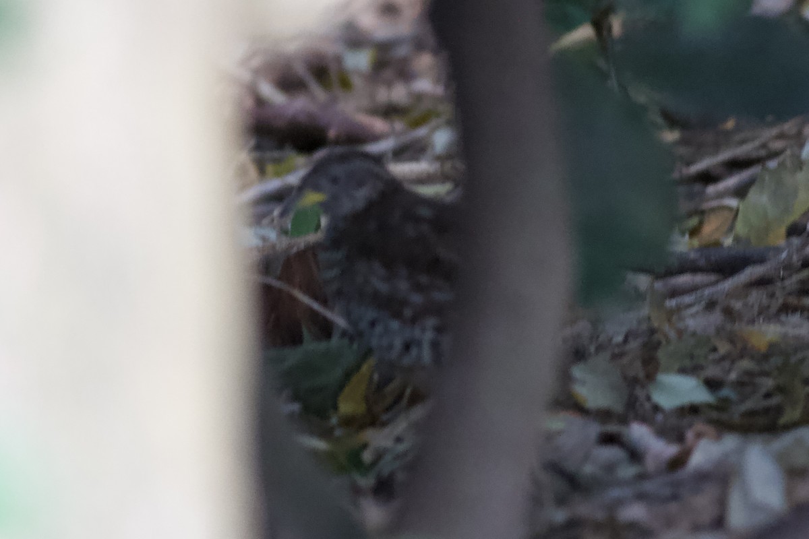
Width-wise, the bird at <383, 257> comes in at 7.8 centimeters.
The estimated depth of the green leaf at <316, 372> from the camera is 44.9 centimeters.
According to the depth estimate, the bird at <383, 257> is 46.6 centimeters from the camera.
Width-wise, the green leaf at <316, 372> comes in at 4.0 centimeters.
